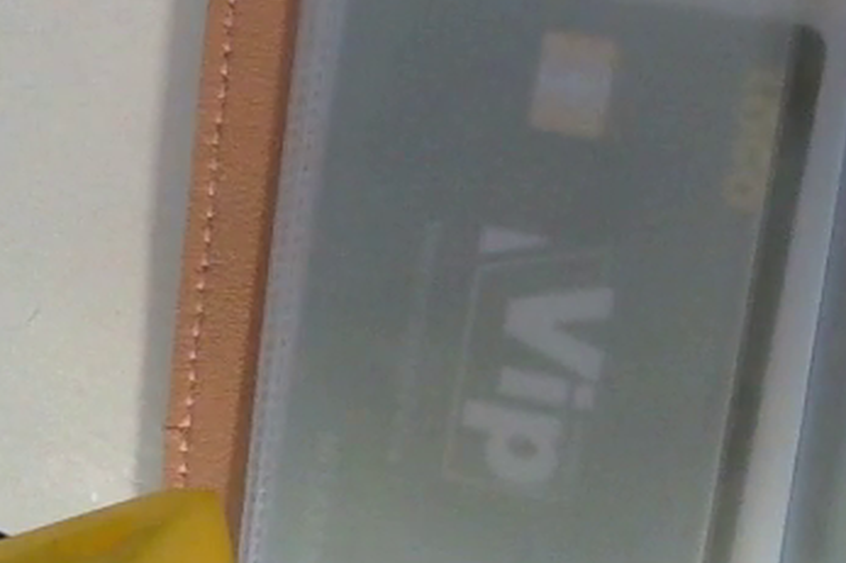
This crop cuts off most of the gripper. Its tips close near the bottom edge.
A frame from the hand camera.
Q: How far forward along the gripper's axis does the tan card holder at (220, 198) sit relative to the gripper's fingertips? (in meters) Digits only.
A: 0.039
Q: Is the tan card holder at (220, 198) leftward or rightward of the gripper?
A: left
Q: My hand camera: how far up or down to the tan card holder at (220, 198) from my aim? (in meters) Digits only. Use signs: + is up.
A: 0.017
